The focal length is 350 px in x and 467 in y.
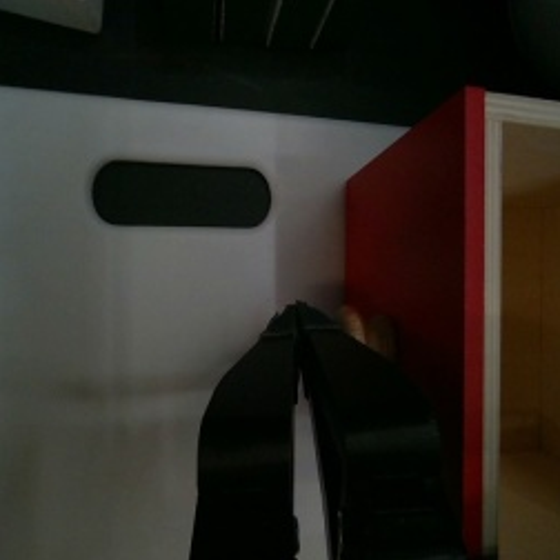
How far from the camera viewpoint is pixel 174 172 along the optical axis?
16.4 cm

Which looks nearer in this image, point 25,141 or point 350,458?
point 350,458

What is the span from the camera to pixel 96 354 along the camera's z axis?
15.6 cm

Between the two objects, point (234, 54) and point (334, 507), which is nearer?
point (334, 507)

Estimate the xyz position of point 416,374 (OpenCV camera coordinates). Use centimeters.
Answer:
(4.5, 2.3, 11.3)

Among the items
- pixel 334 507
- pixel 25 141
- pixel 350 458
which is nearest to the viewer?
pixel 350 458

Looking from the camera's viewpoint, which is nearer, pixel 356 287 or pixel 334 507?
pixel 334 507

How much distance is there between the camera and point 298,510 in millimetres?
177

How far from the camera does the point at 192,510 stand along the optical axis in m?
0.165

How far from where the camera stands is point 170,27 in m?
0.160

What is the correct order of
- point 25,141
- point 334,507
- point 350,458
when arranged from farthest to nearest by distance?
point 25,141
point 334,507
point 350,458

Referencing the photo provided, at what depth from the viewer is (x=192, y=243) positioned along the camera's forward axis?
16.6 centimetres

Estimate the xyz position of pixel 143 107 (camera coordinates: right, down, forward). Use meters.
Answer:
(-0.064, -0.060, 0.161)

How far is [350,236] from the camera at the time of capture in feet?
0.586

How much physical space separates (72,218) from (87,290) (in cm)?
2.5

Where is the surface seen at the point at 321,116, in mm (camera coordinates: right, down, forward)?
(22, -64, 182)

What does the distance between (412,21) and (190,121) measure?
0.133 m

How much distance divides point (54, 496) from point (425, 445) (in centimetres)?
15.9

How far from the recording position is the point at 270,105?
176 millimetres

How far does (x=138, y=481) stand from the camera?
0.525 feet

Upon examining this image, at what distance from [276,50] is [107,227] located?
4.16 inches

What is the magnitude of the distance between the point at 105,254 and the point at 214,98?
0.075 meters

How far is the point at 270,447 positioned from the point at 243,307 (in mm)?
104
